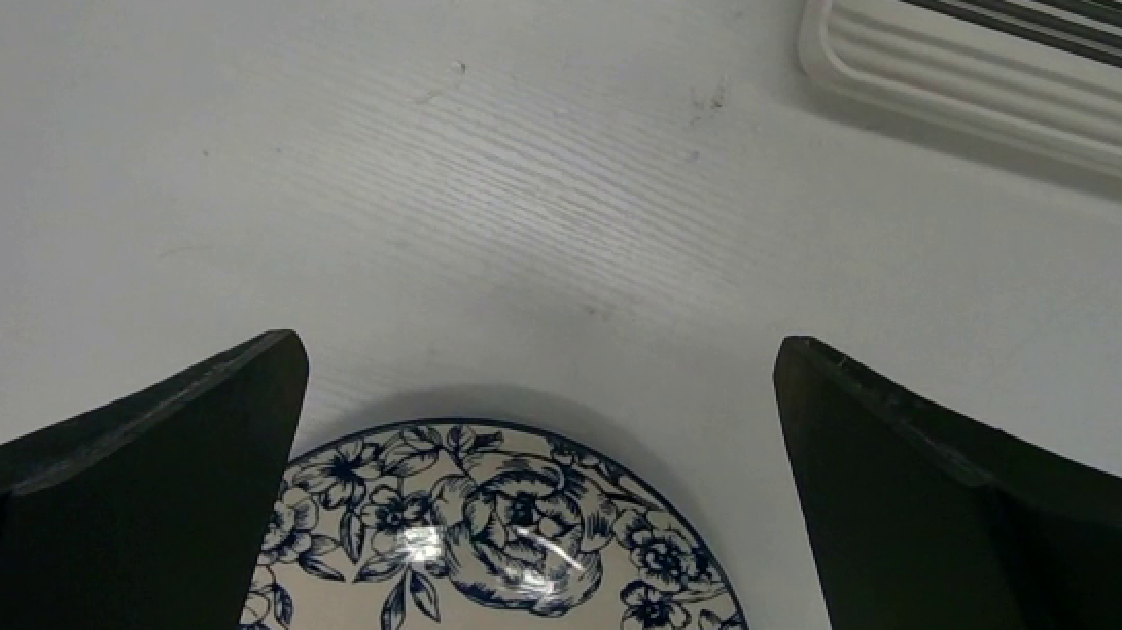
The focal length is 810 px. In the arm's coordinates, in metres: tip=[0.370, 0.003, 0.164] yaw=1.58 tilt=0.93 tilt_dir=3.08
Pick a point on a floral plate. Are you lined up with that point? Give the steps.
Floral plate: pixel (517, 575)
Where the gripper would land if lowered vertically: (521, 322)
Gap right in the picture ≈ -0.001 m
Gap up in the picture ≈ -0.091 m
Picture right, in the arm's axes = (cos(yaw), sin(yaw)) = (cos(1.58), sin(1.58)) = (-0.009, 1.000)
Picture up, in the arm's axes = (-sin(yaw), cos(yaw)) = (-1.000, -0.009)
Move = gap right × picture right + gap up × picture up = -0.001 × (-0.009, 1.000) + (-0.091) × (-1.000, -0.009) = (0.091, 0.000) m
Goal = tip + move = (0.370, 0.003) + (0.091, 0.000) = (0.461, 0.003) m
Distance to move = √(0.091² + 0.000²) = 0.091 m
Lined up (within 0.02 m)? 0.091 ≥ 0.02, so no
